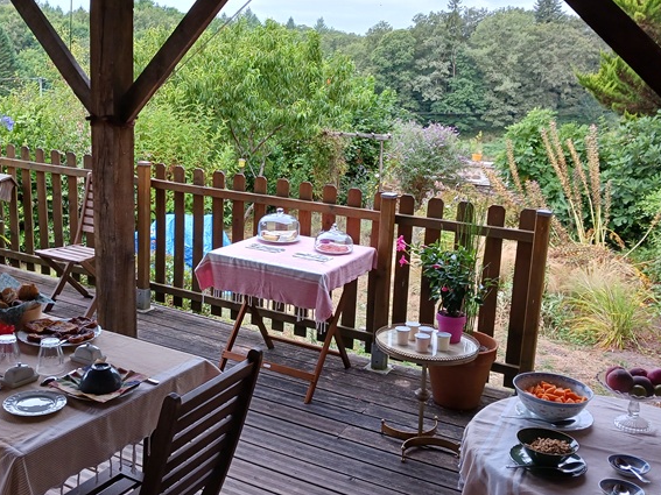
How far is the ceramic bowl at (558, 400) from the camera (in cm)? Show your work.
Edges: (513, 378), (585, 407)
Real span ≈ 22.3 cm
Apparent span = √((585 − 513)² + (407 − 378)²) = 78 px
Focal length ≈ 730 px
Depth = focal length × real span ÷ apparent span = 730 × 22.3 ÷ 78 = 208.7 cm
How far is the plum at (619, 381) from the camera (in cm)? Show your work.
Edges: (606, 380), (633, 380)
Real span ≈ 7.6 cm
Apparent span = 633 − 606 = 27 px
Depth = focal length × real span ÷ apparent span = 730 × 7.6 ÷ 27 = 205.5 cm
